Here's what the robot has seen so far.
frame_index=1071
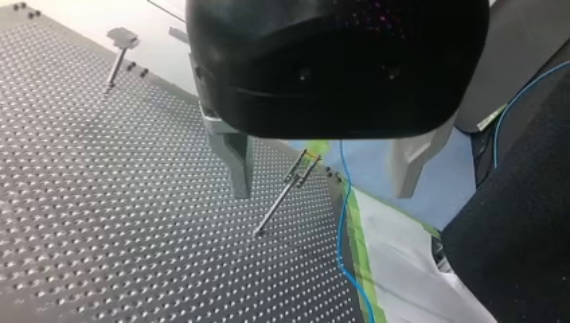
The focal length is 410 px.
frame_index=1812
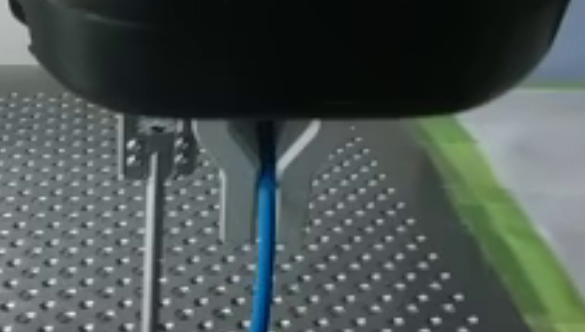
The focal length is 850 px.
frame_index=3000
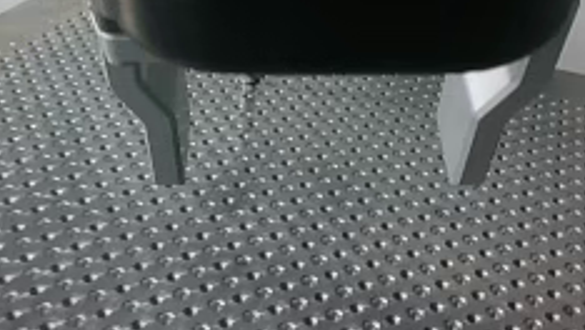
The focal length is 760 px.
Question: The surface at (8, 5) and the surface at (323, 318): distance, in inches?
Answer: approx. 49.9 inches

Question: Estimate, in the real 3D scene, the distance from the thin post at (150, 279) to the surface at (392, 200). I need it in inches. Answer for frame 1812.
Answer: approx. 9.4 inches

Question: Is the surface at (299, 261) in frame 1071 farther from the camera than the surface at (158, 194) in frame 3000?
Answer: yes

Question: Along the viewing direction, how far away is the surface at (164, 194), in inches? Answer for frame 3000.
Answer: approx. 19.0 inches

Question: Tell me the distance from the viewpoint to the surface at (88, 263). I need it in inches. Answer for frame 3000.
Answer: approx. 16.7 inches

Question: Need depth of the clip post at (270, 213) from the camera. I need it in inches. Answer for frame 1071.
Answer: approx. 25.7 inches

